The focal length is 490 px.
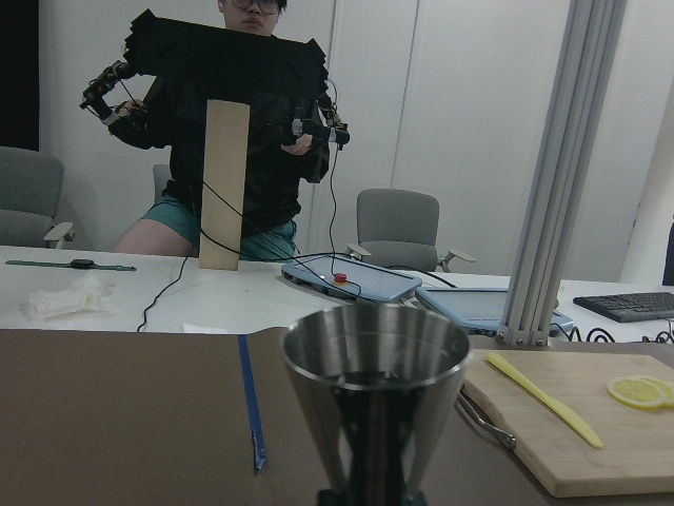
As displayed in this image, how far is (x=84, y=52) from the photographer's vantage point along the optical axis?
2.06 metres

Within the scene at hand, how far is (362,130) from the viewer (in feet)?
8.24

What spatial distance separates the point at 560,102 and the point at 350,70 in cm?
195.2

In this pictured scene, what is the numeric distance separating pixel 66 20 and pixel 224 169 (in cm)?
144.7

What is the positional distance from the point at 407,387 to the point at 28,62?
2328 mm

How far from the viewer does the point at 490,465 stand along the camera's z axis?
0.42 meters

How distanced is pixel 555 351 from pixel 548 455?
0.27 m

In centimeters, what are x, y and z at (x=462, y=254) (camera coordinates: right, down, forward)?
(59.2, -0.6, 231.7)

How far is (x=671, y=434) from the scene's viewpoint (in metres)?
0.48

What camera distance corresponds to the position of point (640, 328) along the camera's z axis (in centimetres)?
119.0

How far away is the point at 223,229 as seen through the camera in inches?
46.02

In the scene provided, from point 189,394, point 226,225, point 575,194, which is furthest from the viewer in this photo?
point 226,225

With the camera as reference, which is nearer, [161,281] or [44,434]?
[44,434]

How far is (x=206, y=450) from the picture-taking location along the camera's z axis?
1.299 ft

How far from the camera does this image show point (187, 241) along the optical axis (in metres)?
1.39

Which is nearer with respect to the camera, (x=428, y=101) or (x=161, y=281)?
(x=161, y=281)

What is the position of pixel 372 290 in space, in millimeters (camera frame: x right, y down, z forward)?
(77, 77, 1095)

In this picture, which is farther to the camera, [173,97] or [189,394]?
[173,97]

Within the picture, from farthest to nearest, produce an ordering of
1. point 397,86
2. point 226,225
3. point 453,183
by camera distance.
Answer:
1. point 453,183
2. point 397,86
3. point 226,225

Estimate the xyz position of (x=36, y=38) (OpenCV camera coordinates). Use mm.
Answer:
(-1201, -866, 1940)

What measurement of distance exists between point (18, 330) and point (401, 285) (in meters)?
0.80

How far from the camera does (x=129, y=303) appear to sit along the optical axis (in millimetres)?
920

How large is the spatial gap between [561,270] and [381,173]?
1.99 meters
